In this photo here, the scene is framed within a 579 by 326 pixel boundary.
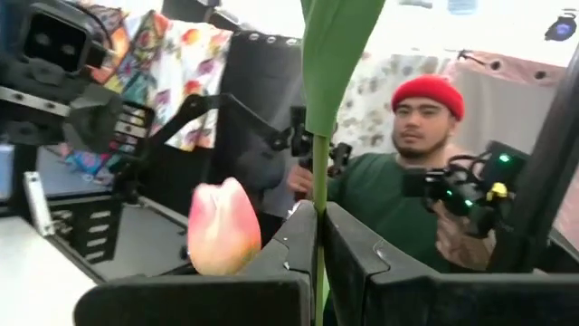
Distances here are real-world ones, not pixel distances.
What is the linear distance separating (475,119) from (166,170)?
2.483m

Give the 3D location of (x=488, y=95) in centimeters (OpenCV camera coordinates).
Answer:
(98.6, -35.4, 146.3)

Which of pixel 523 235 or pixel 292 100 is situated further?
pixel 292 100

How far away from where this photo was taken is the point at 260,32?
7.507 ft

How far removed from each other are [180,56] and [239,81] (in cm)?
59.9

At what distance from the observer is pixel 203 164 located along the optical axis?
8.552 ft

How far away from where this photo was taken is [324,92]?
96 millimetres

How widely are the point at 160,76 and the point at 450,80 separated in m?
2.286

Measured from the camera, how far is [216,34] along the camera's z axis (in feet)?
7.814

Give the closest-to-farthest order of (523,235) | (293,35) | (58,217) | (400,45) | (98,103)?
(523,235) < (98,103) < (58,217) < (400,45) < (293,35)

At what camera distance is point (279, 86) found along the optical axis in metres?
2.211

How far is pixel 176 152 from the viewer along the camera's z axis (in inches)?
105.52

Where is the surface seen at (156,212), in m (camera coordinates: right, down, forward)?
(-1.299, 0.446, 2.798)

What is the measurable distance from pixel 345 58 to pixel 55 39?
300 mm

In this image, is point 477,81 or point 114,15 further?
point 114,15

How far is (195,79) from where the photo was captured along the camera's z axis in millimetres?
2476

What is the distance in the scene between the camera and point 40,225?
618 mm

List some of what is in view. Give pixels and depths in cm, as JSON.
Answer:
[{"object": "broad leaf", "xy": [335, 54], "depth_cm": 8.9}, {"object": "person", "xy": [389, 199], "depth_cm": 77.5}]
